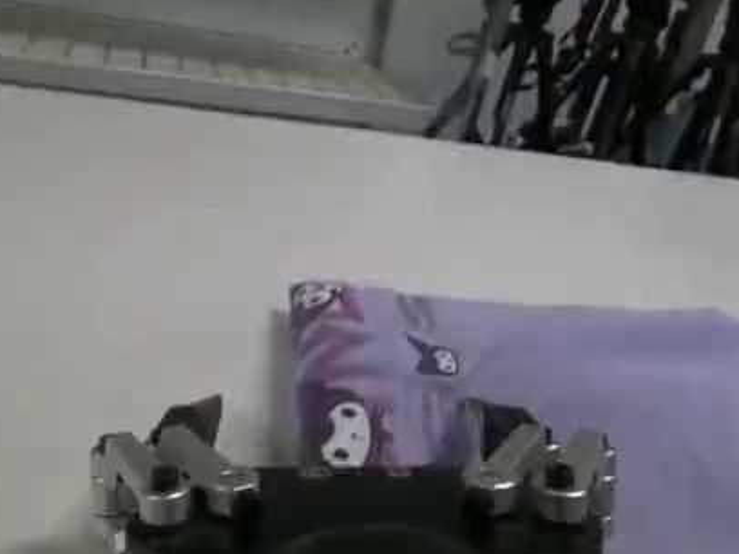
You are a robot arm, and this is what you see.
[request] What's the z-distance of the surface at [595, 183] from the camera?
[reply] Estimated at 64.4 cm.
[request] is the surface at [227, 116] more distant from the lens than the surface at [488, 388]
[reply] Yes
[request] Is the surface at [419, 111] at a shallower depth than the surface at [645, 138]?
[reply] Yes
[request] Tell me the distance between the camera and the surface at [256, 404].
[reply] Looks like 24.0 cm.
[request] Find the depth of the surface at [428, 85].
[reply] The camera is 136.0 cm from the surface at [428, 85].
